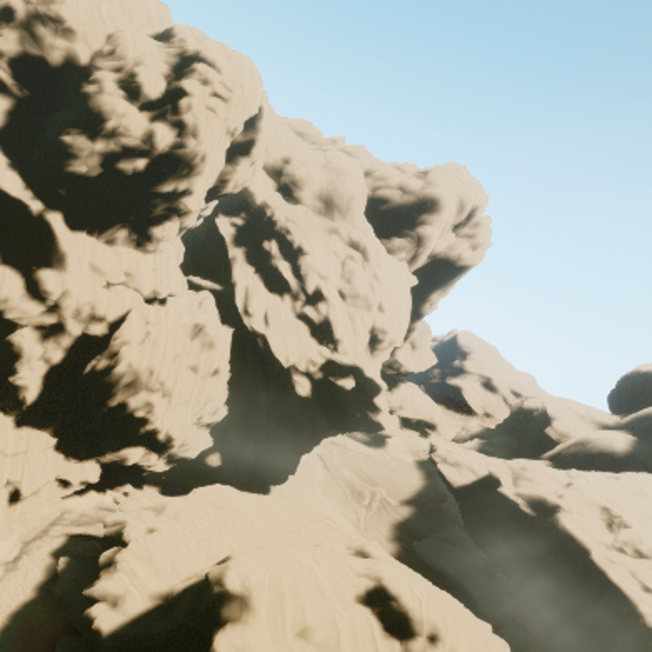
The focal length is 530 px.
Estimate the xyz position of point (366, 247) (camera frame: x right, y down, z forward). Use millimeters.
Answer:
(4502, -9377, 70166)

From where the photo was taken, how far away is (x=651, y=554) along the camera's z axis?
49569 mm

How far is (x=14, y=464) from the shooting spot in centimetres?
3500

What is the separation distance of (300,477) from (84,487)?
3736 centimetres

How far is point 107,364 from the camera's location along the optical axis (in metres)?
38.2

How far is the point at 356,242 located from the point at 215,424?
29.9 m

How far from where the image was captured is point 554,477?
2277 inches

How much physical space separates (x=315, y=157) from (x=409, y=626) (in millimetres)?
64889

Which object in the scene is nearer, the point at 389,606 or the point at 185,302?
the point at 389,606

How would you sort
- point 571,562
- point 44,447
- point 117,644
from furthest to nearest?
point 571,562 → point 44,447 → point 117,644

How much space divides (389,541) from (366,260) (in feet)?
125

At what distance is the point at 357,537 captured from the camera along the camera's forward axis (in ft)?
118

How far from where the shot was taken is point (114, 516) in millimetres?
34056

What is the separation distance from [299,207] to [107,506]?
4421 centimetres

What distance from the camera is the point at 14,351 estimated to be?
35.7 metres

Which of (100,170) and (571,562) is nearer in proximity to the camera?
(100,170)

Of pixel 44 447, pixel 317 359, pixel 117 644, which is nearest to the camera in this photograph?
pixel 117 644

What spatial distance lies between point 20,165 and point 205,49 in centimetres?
1786

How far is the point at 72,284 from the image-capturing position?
1505 inches

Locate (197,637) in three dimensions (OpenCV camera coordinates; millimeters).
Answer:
(-5568, 13611, 21186)

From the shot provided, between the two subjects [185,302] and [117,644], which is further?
[185,302]

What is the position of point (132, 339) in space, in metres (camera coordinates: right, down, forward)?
(-14.80, 1.04, 39.19)

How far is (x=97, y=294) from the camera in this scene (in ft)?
129
